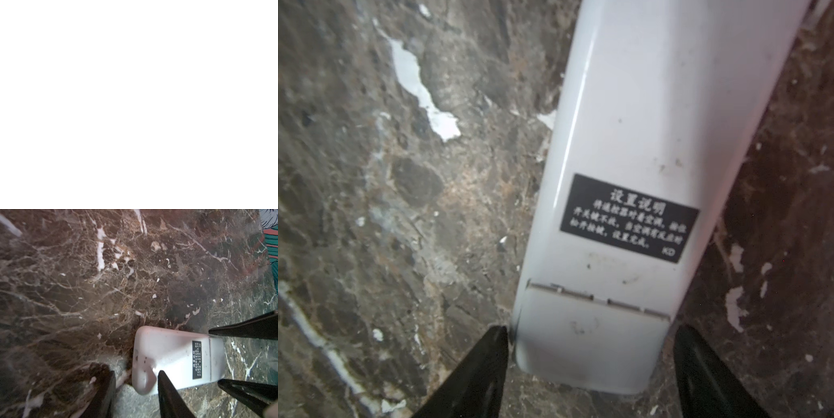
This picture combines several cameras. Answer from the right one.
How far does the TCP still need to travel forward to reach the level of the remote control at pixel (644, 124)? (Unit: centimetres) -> 0.8 cm.
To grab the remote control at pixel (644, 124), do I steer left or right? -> Right.
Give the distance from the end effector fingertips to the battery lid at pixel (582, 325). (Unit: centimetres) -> 1.2 cm.
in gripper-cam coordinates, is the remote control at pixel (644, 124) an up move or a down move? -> Up.
